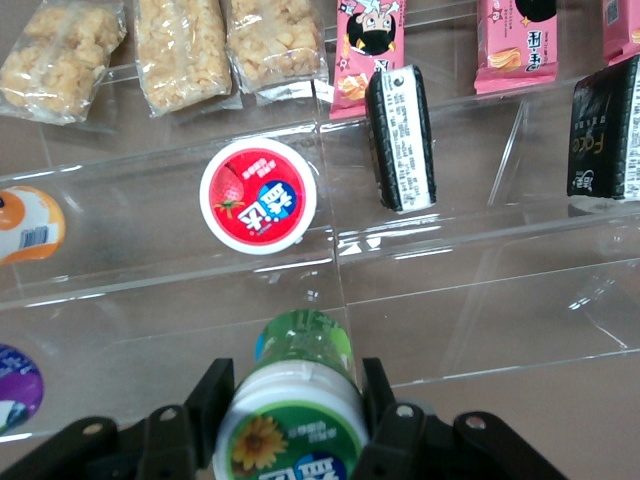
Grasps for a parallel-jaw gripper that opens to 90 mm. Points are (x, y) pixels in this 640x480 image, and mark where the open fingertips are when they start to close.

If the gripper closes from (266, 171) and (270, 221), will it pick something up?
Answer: No

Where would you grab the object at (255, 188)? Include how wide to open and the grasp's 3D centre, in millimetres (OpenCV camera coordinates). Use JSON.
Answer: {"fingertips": [[257, 124], [279, 266]], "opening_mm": 76, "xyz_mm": [-30, -24, 207]}

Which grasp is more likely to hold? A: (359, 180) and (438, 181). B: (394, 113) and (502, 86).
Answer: A

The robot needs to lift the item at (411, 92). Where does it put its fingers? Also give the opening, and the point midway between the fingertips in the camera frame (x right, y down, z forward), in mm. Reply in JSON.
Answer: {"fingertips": [[352, 155], [440, 139]], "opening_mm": 52, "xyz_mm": [42, -55, 227]}

